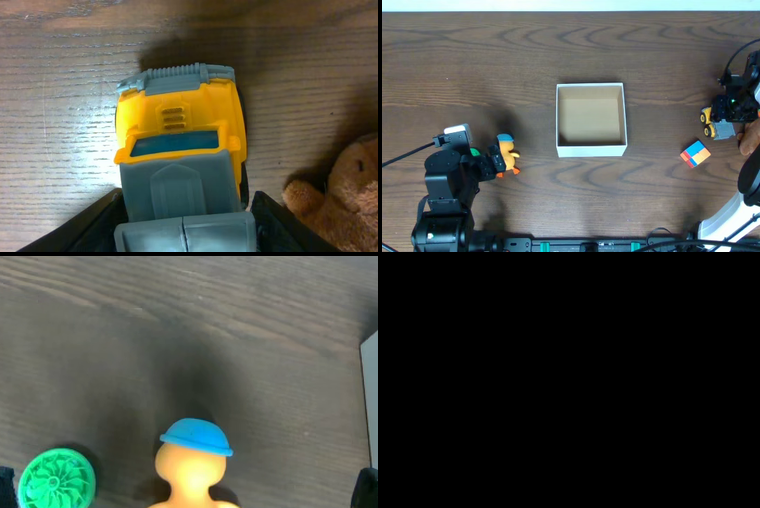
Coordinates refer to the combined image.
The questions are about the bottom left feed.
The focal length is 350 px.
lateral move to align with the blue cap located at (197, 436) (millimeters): 13 right
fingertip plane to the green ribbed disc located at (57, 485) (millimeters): 109
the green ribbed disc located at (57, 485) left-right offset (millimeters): 84 left
